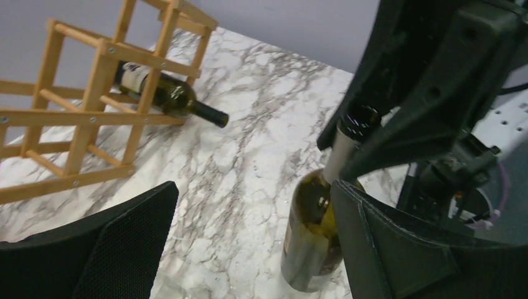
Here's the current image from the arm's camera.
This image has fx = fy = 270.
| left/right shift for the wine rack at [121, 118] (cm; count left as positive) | 22.7 |
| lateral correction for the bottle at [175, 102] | left |
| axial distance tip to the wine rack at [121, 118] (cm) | 24.5 |
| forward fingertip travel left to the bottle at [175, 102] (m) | 0.320 |
